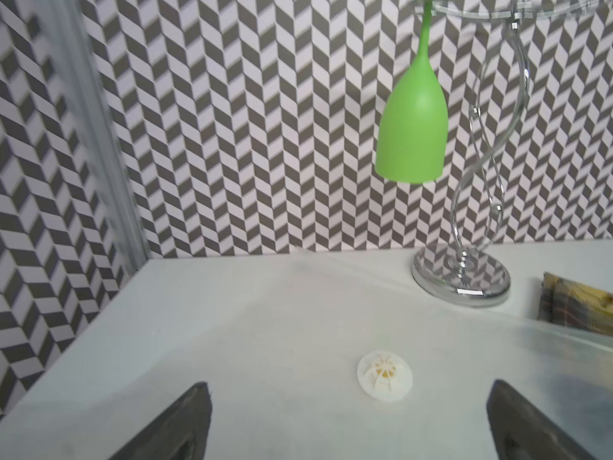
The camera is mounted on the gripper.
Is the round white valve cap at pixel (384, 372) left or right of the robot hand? Right.
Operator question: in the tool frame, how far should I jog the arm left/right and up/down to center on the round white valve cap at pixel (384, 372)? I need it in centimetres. Right: 5.9 centimetres, down: 16.5 centimetres.
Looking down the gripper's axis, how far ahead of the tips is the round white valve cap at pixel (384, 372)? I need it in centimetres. Approx. 12.3 centimetres.
